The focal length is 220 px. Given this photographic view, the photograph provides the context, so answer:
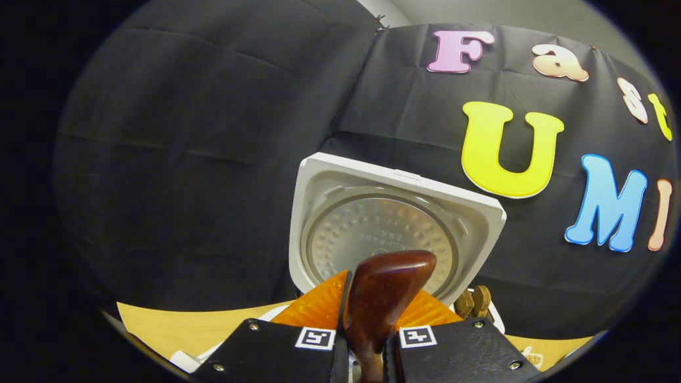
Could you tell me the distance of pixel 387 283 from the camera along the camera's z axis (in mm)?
67

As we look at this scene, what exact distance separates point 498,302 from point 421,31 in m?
1.308

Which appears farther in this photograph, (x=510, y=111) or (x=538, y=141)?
(x=510, y=111)

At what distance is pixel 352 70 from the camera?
31.18 inches

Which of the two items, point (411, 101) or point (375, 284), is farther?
point (411, 101)

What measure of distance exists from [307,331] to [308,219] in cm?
16.8

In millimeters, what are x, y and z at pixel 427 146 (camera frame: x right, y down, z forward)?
(289, -171, 655)

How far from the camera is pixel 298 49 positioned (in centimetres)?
78.3

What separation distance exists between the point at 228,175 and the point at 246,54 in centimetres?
62.7

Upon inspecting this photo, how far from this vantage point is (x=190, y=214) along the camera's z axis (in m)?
0.799

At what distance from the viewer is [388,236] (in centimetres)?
21.0

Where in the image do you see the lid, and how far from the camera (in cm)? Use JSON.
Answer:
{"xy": [396, 231], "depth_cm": 20.5}

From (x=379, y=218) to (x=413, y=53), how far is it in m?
0.907

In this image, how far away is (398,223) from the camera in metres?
0.202

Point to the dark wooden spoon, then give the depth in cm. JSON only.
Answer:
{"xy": [386, 281], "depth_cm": 6.7}

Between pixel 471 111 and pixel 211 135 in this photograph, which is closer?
pixel 471 111

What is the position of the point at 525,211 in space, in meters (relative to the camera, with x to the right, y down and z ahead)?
(0.497, 0.070, 0.416)

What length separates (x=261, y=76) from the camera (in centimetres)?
77.6

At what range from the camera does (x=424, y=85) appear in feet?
2.197
